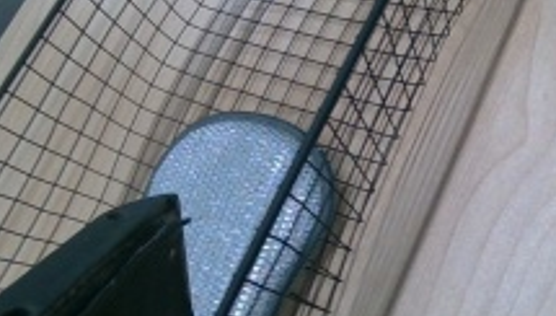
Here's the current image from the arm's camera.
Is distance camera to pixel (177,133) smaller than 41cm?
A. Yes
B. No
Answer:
A
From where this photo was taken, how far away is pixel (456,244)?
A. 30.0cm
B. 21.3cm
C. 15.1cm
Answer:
B
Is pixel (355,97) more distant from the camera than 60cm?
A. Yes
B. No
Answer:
B
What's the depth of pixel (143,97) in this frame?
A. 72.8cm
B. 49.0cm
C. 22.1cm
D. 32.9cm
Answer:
D
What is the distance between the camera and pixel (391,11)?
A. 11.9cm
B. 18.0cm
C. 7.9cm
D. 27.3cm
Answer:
D
